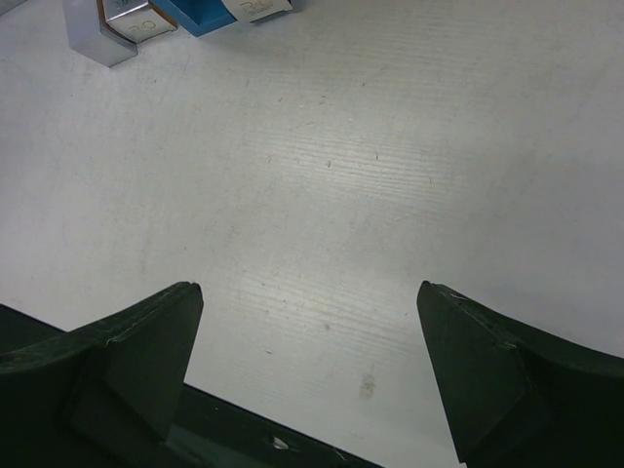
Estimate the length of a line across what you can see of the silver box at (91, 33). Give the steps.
Physical size ≈ 3.8 cm
Endpoints: (73, 49), (105, 23)
Apparent size = √((105 − 73)² + (49 − 23)²) = 41 px
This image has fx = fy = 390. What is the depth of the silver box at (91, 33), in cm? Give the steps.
Distance from the camera = focal length × physical size / apparent size = 390 × 3.8 / 41 = 36.1 cm
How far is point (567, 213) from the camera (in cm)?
25.8
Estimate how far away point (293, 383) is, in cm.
32.1
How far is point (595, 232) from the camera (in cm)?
25.3
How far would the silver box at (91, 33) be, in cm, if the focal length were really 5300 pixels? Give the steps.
Distance from the camera = focal length × physical size / apparent size = 5300 × 3.8 / 41 = 491.2 cm
